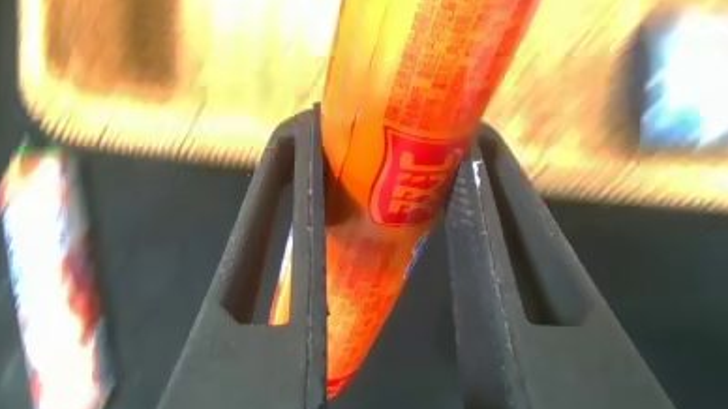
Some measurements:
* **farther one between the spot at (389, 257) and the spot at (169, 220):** spot at (169, 220)
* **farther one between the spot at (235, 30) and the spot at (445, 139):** spot at (235, 30)
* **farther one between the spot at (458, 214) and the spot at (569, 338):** spot at (458, 214)
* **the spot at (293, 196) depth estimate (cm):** 11.1
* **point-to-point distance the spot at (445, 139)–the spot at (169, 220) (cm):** 23.1
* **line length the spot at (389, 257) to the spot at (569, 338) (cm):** 5.2
